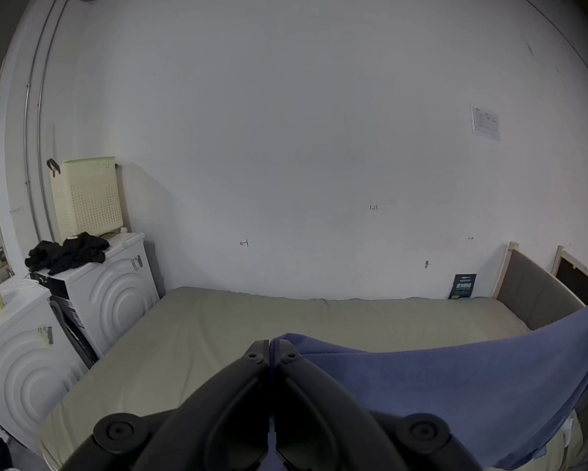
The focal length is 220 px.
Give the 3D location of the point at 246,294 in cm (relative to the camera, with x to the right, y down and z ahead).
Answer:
(-25.7, 31.9, 112.5)

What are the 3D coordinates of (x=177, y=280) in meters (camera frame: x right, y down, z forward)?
(-0.756, 0.292, 1.253)

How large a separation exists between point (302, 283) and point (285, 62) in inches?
44.11

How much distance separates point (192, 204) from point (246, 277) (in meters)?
0.508

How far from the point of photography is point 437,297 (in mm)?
1075

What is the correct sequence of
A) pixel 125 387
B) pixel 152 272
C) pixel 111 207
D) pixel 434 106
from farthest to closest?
pixel 152 272 → pixel 111 207 → pixel 434 106 → pixel 125 387

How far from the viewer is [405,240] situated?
100.9 centimetres

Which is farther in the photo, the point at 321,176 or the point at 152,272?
the point at 152,272

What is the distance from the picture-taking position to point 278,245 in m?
1.095

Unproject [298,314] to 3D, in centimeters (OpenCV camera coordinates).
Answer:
(2.7, 36.1, 95.7)

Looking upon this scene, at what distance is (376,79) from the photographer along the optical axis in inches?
31.27

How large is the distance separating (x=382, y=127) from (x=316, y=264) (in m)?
0.740

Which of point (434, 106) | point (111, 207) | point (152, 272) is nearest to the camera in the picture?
point (434, 106)

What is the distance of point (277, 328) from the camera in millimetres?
853

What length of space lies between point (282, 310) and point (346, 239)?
462 mm

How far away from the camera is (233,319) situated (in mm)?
904

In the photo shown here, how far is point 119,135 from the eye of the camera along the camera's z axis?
38.79 inches

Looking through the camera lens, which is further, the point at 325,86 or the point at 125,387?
the point at 325,86

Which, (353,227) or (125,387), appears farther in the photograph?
(353,227)

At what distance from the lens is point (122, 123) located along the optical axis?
0.957 m

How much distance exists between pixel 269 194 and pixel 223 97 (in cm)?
54.9

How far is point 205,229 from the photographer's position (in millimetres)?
1117

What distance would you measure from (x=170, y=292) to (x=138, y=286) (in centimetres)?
19.6
